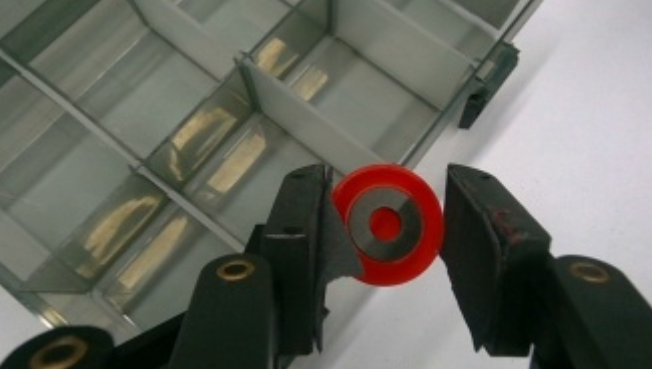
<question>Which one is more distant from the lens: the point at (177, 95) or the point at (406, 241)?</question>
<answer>point at (177, 95)</answer>
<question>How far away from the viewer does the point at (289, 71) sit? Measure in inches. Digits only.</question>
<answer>7.3</answer>
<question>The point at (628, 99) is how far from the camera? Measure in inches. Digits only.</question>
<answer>7.5</answer>
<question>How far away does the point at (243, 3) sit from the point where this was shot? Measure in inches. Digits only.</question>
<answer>7.8</answer>
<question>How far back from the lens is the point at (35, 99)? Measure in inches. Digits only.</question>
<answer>7.2</answer>
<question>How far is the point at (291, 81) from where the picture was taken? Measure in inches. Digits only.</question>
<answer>7.4</answer>
